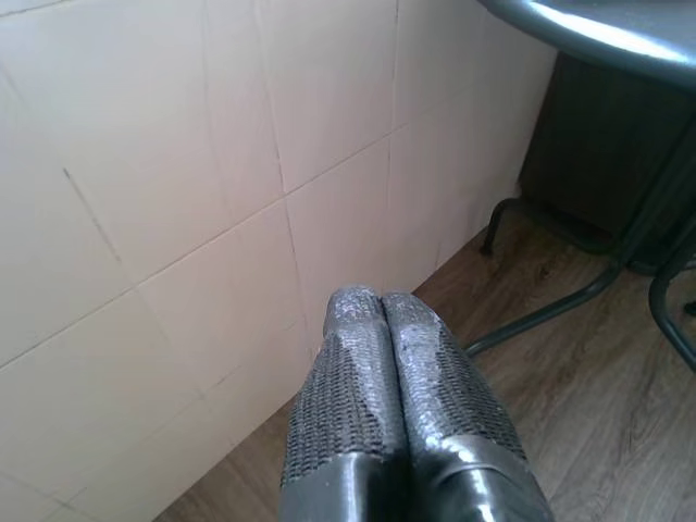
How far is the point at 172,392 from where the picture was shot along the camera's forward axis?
534 millimetres

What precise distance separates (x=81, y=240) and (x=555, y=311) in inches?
25.28

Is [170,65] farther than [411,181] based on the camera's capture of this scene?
No

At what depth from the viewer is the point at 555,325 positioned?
874mm

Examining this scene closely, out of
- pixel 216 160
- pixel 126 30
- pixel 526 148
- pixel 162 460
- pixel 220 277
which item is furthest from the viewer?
pixel 526 148

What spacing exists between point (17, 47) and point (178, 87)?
4.13 inches

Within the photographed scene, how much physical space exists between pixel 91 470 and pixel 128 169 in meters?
0.374

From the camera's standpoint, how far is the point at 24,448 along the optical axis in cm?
42.2

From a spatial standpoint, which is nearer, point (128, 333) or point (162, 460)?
point (128, 333)

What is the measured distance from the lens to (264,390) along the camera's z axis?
0.703 metres

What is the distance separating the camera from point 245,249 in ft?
1.625

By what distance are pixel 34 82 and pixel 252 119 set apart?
0.175m

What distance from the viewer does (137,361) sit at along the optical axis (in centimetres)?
46.7

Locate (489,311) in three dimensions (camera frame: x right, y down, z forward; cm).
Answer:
(29.6, 10.7, 93.8)

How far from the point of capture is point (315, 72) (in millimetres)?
437

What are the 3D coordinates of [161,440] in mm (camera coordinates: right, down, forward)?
(-250, 235, 571)

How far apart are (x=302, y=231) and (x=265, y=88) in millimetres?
194

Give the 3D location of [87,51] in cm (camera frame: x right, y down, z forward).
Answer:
(-17.6, -14.0, 28.8)

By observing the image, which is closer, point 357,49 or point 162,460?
point 357,49

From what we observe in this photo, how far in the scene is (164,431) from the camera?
56.3 centimetres

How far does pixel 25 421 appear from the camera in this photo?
0.406m

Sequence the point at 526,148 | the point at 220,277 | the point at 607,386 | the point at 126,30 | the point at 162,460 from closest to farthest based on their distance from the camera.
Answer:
the point at 126,30, the point at 220,277, the point at 162,460, the point at 607,386, the point at 526,148
